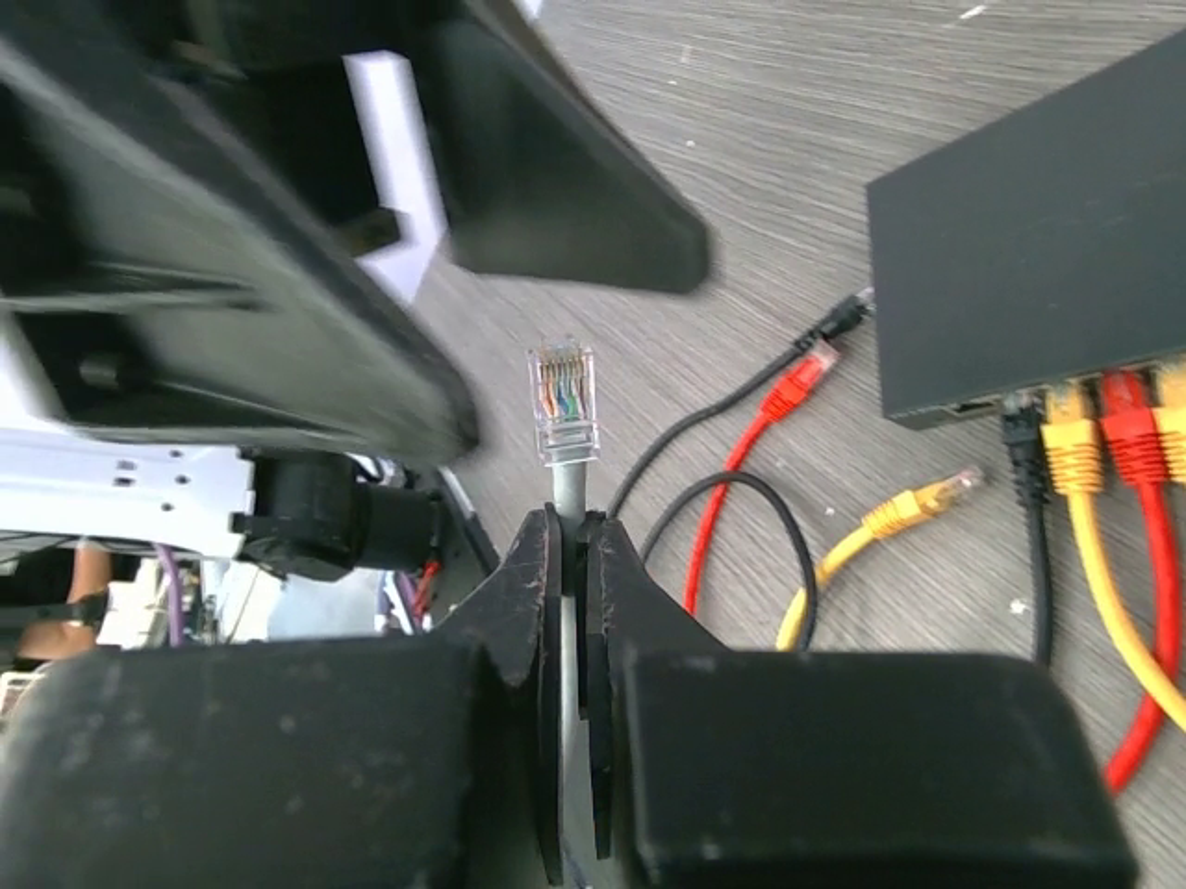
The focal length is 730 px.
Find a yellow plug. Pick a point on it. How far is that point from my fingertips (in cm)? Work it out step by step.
Where the fingertips would meet: pixel (582, 531), depth ≈ 14.9 cm
Yellow plug: pixel (1068, 430), depth ≈ 22.2 cm
Forward = object depth - fingertip depth = 22.2 - 14.9 = 7.3 cm
Right of the fingertips ≈ 14.9 cm
Down from the fingertips ≈ -2.2 cm
Distance = √(forward² + right² + down²) = √(7.3² + 14.9² + (-2.2)²) = 16.7 cm
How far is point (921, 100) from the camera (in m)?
0.306
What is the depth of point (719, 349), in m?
0.370
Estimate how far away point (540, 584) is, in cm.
10.2
